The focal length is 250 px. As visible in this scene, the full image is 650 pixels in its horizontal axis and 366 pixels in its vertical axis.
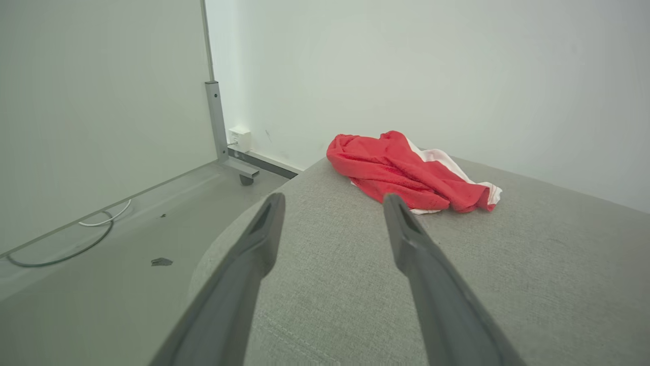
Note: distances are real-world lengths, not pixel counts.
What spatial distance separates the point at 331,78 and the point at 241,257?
31.80 inches

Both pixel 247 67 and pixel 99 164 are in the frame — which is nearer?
pixel 99 164

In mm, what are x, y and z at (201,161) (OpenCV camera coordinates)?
(-487, -127, 970)

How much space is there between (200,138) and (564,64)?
108.8cm

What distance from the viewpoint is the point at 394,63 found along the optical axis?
2.228 ft

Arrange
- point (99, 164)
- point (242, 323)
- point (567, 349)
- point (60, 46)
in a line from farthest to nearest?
point (99, 164) > point (60, 46) > point (567, 349) > point (242, 323)

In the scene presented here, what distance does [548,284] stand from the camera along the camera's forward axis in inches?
9.67

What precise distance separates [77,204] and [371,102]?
2.950 ft

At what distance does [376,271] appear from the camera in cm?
26.1

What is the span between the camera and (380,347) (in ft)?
0.67

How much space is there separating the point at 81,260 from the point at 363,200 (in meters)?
0.81

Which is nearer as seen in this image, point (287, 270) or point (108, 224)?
point (287, 270)

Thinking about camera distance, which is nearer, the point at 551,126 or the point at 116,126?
the point at 551,126

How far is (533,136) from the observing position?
59.2 cm

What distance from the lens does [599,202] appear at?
0.39 metres

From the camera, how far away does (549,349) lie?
0.20m

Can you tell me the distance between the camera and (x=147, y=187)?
823mm

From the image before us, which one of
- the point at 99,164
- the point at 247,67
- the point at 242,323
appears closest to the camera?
the point at 242,323

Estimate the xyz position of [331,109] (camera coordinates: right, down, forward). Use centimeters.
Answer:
(2.2, -28.3, 82.6)

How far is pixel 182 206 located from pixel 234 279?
0.97 metres

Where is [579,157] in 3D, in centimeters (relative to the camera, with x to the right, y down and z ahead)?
(60.9, -8.7, 56.1)

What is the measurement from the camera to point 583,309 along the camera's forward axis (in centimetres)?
22.3

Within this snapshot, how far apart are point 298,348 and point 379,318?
0.08m
